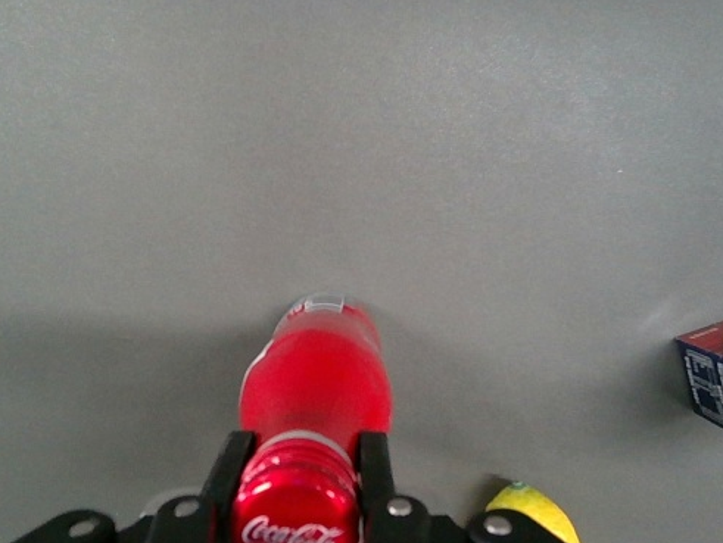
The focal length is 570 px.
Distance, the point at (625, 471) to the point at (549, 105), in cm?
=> Somewhere around 20.0 cm.
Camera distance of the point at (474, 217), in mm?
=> It's about 295 mm away.
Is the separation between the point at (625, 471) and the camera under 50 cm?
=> Yes.
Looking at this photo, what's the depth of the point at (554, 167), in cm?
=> Approximately 29.4 cm.
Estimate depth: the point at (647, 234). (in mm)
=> I'd say 300 mm.
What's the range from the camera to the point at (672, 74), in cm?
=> Its depth is about 29.3 cm.
